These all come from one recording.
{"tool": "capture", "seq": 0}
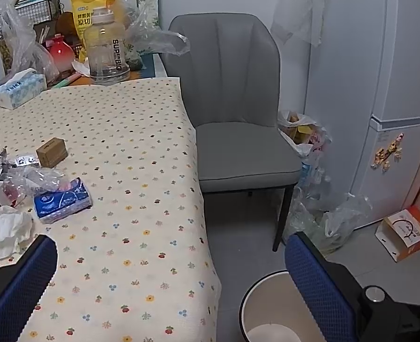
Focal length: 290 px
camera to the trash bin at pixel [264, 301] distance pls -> Approximately 68.0 centimeters.
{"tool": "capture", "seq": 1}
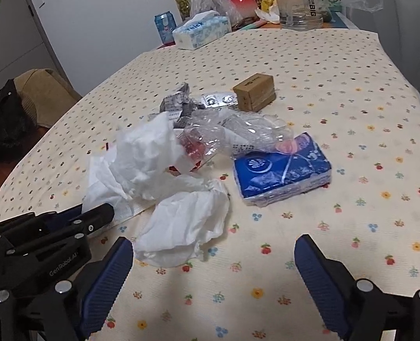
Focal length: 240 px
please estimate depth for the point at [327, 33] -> Approximately 46.1 centimeters.
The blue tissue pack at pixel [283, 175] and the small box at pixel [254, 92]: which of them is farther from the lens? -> The small box.
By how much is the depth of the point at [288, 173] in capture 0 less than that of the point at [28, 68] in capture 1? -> 32.6 centimeters.
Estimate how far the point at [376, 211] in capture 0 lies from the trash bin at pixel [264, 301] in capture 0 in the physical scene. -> Approximately 86.3 centimeters.
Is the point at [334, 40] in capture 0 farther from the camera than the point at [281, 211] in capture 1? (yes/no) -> Yes.
